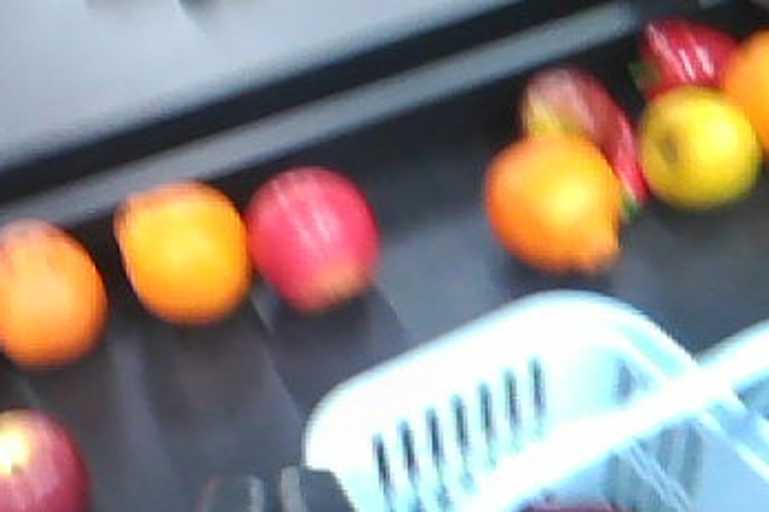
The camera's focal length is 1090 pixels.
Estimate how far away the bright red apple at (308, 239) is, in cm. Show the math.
Physical span ≈ 9.2 cm
Opposite edges: (252, 258), (372, 218)
Apparent span = √((372 − 252)² + (258 − 218)²) = 126 px
Depth = focal length × physical span / apparent span = 1090 × 9.2 / 126 = 79.6 cm
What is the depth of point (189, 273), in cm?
78.8
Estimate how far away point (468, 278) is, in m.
0.83
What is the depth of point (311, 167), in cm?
90.2
